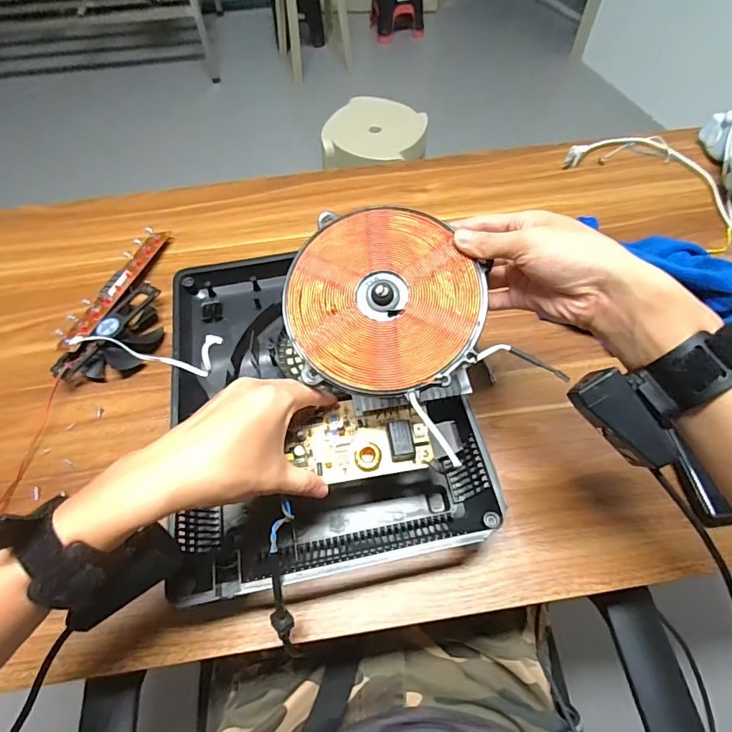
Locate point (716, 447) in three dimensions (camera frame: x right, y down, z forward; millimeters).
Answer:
(216, 50, 285)

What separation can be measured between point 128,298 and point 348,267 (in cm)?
31.7

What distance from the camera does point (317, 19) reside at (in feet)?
7.59

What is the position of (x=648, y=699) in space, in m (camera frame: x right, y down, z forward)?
(0.257, 0.304, 0.421)

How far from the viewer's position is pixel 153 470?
0.894ft

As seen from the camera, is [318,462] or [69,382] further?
[69,382]

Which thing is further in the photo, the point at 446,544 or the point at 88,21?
the point at 88,21

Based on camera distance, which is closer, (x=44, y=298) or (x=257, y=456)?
(x=257, y=456)

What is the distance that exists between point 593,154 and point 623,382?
1.794 ft

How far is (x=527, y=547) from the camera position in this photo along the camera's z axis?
1.354ft

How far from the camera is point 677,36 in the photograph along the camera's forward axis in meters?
1.84

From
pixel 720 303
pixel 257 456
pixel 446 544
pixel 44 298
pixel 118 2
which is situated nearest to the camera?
pixel 257 456

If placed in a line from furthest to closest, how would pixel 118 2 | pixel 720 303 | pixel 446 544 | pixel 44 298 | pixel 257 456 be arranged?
1. pixel 118 2
2. pixel 44 298
3. pixel 720 303
4. pixel 446 544
5. pixel 257 456

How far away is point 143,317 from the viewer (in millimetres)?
556

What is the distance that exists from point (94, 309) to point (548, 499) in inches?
20.80

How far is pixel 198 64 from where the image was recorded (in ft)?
7.02

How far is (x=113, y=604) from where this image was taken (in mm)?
297

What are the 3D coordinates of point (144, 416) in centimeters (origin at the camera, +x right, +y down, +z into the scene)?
(-23.4, 5.4, 48.9)

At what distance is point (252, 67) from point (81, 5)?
74.3cm

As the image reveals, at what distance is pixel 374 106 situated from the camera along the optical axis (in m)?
1.27

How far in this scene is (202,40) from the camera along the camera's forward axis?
2086 millimetres

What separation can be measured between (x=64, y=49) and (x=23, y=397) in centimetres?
247.0

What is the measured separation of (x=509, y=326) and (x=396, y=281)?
0.702 feet
